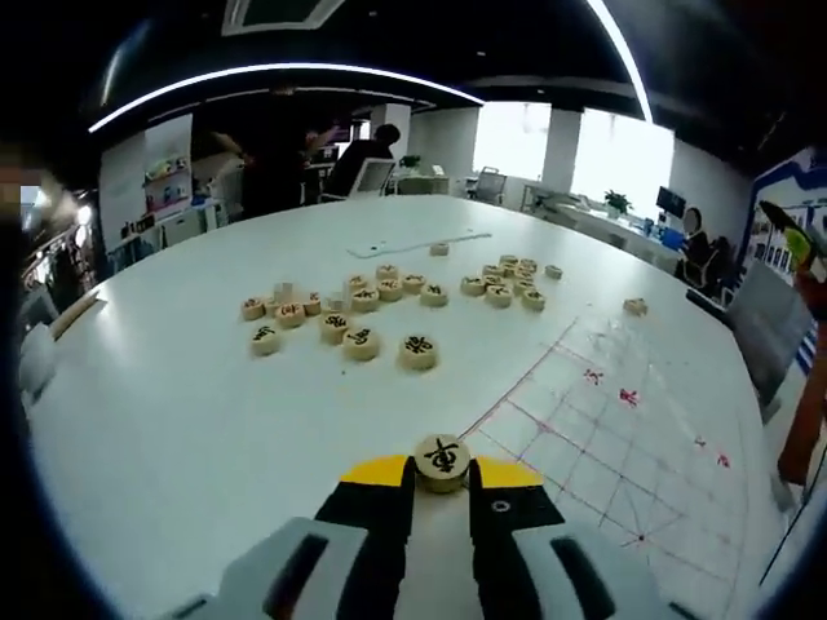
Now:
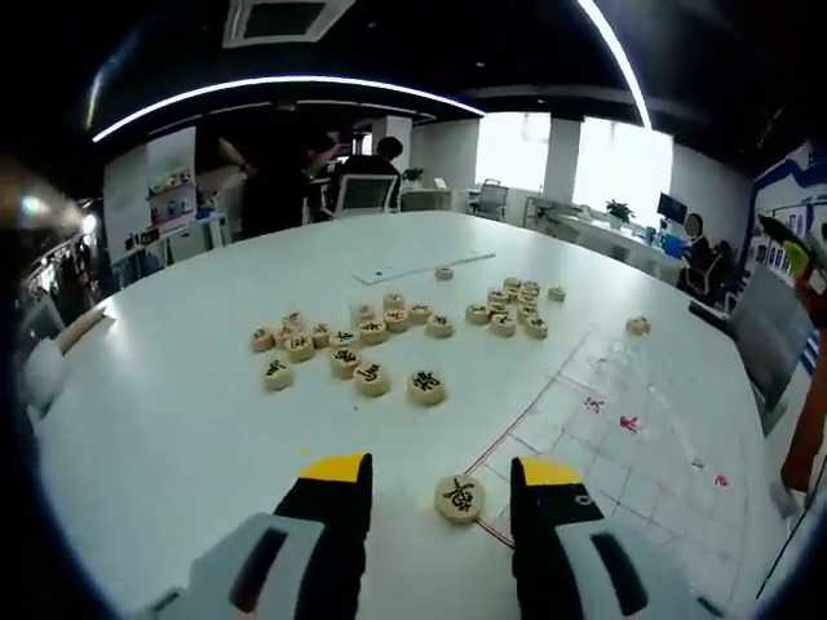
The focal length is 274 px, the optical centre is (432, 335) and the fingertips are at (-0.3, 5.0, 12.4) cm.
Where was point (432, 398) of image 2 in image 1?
[424, 362]
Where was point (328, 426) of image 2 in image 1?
[315, 390]
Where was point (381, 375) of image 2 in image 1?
[372, 339]
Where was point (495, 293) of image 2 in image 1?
[490, 267]
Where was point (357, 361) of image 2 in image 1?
[347, 326]
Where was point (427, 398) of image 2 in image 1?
[419, 362]
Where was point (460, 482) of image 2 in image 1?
[443, 442]
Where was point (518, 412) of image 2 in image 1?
[514, 380]
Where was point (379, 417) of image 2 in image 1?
[368, 381]
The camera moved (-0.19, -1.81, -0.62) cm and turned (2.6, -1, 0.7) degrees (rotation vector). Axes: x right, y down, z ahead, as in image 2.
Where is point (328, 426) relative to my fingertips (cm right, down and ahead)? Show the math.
Match in image 1: (315, 390)
Lens distortion: too large to triangulate
Depth by eye ≈ 16.8 cm
Right of the camera ≈ -7.0 cm
Down from the camera ≈ 6.2 cm
From the fingertips = (right, down, depth) − fingertips = (-7.0, 6.2, 16.8) − (-0.3, 5.0, 12.4) = (-6.7, 1.2, 4.4) cm
Would closing now pinch that exact spot? no
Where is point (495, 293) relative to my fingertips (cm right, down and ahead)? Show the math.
Match in image 1: (490, 267)
Lens distortion: too large to triangulate
Depth by eye ≈ 34.6 cm
Right of the camera ≈ 8.2 cm
Down from the camera ≈ -5.4 cm
From the fingertips = (right, down, depth) − fingertips = (8.2, -5.4, 34.6) − (-0.3, 5.0, 12.4) = (8.5, -10.4, 22.2) cm
Would closing now pinch that exact spot? no
